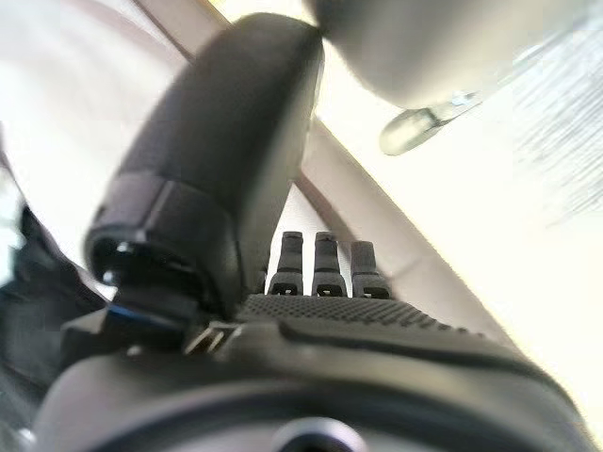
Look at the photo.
Judging by eye, the spot at pixel (x=320, y=186) is 43.0 cm from the camera.
Along the camera's viewing axis, the spot at pixel (x=387, y=173) is 59.6 cm out.
Looking through the camera, the spot at pixel (x=29, y=140) is about 34.1 cm away.
The camera sees the spot at pixel (x=28, y=137) at a depth of 34.1 cm.
The camera sees the spot at pixel (x=79, y=56) at a depth of 37.5 cm.
